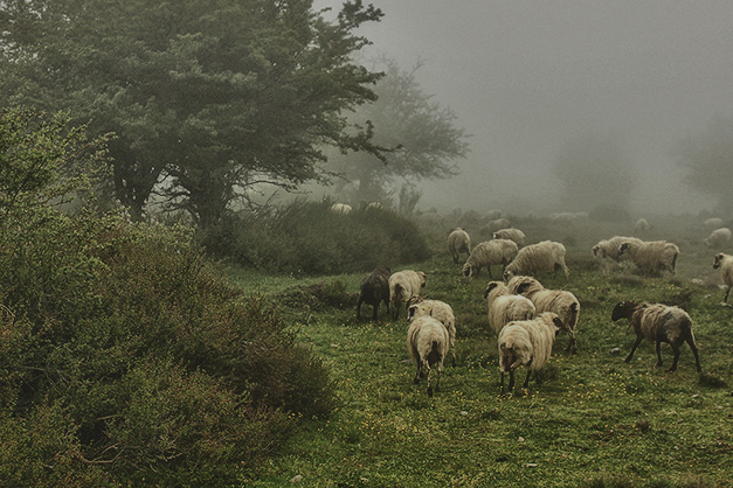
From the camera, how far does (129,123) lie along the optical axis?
17.0 metres

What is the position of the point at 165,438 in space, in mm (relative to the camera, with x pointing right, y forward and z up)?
(-2060, 5898, -1987)

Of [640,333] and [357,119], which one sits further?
[357,119]

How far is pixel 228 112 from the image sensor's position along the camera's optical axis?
1911 centimetres

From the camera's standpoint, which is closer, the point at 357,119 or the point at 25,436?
the point at 25,436

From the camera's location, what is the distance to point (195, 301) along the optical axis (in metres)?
7.78

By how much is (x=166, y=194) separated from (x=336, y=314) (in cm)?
990

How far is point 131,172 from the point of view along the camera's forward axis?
2040 cm

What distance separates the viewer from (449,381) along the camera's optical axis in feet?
33.0

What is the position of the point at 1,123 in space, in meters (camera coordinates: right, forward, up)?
(-4.28, 6.61, 1.42)

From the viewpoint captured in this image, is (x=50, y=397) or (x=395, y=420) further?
(x=395, y=420)

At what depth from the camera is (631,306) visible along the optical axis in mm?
12494

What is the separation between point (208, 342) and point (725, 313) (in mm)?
12977

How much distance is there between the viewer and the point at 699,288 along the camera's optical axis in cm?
1783

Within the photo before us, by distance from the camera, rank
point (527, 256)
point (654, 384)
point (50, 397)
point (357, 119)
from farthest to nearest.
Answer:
point (357, 119)
point (527, 256)
point (654, 384)
point (50, 397)

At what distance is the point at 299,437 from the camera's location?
741cm

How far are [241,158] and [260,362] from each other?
557 inches

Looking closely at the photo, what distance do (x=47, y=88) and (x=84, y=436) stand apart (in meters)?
16.1

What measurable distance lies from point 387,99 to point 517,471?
43.3 m

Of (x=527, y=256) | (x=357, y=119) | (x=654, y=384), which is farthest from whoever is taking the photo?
(x=357, y=119)

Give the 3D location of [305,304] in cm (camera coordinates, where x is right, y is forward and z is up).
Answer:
(-165, 1563, -161)

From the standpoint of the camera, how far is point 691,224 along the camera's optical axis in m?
53.0

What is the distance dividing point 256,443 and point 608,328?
32.1 ft
